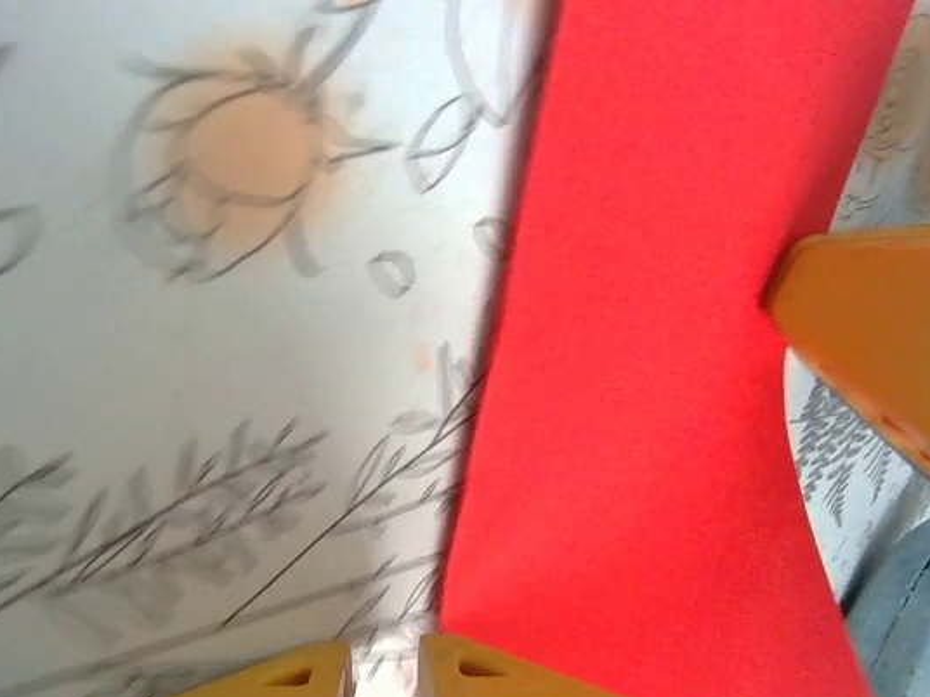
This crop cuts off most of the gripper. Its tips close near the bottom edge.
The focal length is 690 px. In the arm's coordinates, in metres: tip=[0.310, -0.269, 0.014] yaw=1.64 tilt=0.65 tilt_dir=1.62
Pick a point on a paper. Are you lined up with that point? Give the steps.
Paper: pixel (656, 347)
Where the gripper would land, going straight down: (363, 650)
Offset right in the picture: about 0.058 m
Offset up in the picture: about 0.032 m
Picture right, in the arm's axes = (cos(yaw), sin(yaw)) = (cos(1.64), sin(1.64)) = (-0.069, 0.998)
Picture up, in the arm's axes = (-sin(yaw), cos(yaw)) = (-0.998, -0.069)
Move = offset right * picture right + offset up * picture up = 0.058 * (-0.069, 0.998) + 0.032 * (-0.998, -0.069) = (-0.036, 0.056) m
Goal = tip + move = (0.310, -0.269) + (-0.036, 0.056) = (0.274, -0.213) m
Length of the move = sqrt((-0.036)^2 + 0.056^2) = 0.067 m
Lined up (within 0.02 m)? 0.067 >= 0.02, so no
